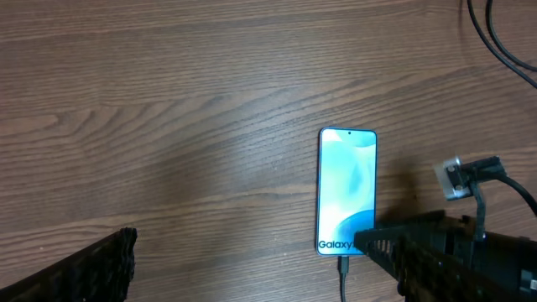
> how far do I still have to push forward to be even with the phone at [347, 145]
239 mm
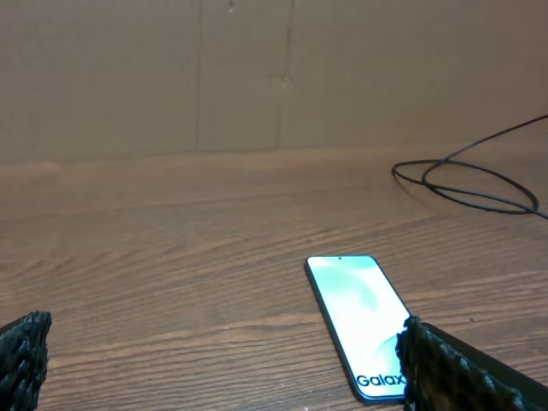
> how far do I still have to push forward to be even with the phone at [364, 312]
179 mm
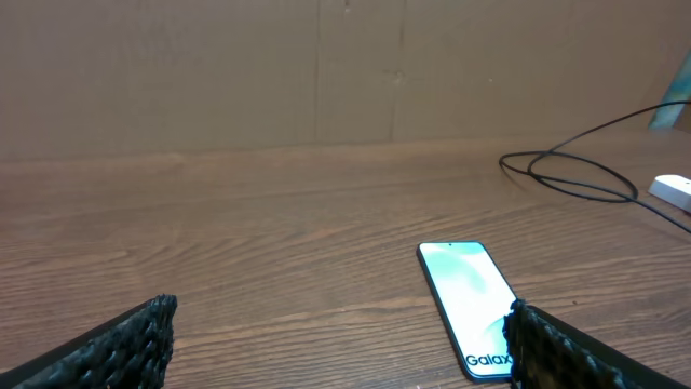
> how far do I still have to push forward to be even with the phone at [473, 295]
179 mm
